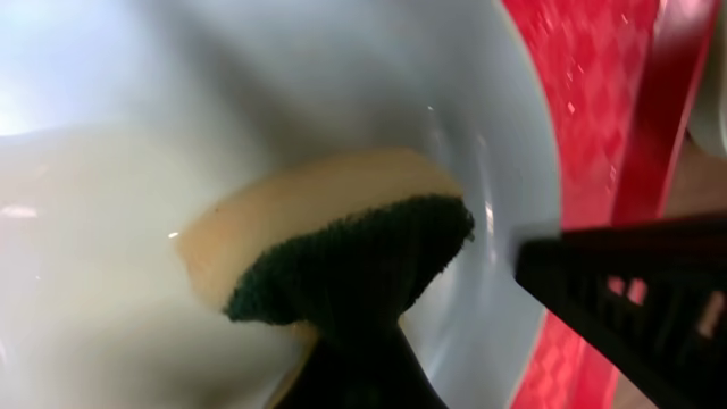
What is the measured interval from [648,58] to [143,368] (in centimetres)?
20.8

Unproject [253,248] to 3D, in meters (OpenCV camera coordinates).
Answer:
(-0.024, 0.009, 0.081)

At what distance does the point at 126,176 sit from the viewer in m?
0.07

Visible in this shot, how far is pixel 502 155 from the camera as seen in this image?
0.344ft

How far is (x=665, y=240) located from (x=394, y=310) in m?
0.07

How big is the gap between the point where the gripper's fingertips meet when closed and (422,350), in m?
0.04

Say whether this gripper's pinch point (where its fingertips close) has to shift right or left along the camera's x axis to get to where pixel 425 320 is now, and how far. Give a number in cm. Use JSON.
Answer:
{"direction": "right", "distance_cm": 2.1}

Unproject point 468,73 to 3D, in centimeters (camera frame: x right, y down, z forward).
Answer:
(2.6, -3.3, 9.3)

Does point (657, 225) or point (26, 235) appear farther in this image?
point (657, 225)

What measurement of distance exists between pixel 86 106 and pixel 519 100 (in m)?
0.10

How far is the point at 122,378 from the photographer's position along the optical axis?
7.9cm

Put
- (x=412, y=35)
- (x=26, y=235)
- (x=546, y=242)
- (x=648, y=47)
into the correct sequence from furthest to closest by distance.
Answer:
(x=648, y=47), (x=546, y=242), (x=412, y=35), (x=26, y=235)

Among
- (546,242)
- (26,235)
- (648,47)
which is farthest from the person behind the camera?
(648,47)

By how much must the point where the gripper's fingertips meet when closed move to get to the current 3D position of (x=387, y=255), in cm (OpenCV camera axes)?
(0.7, -2.2, -0.7)

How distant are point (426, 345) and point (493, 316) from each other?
0.03 m

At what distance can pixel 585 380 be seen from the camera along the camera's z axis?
198 millimetres

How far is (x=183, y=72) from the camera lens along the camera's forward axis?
0.07 m

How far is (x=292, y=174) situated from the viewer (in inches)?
3.34

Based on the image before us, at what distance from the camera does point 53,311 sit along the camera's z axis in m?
0.07

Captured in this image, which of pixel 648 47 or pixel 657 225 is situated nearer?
pixel 657 225

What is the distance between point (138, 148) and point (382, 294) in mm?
57

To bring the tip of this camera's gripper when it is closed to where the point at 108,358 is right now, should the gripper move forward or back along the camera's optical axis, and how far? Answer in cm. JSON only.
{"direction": "back", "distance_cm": 1.9}

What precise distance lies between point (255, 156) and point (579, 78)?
0.12 m

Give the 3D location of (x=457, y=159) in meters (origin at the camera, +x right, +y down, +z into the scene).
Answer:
(0.027, -0.013, 0.106)

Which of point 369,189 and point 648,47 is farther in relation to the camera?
point 648,47

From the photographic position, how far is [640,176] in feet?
0.55

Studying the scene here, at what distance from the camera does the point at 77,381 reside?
0.07 m
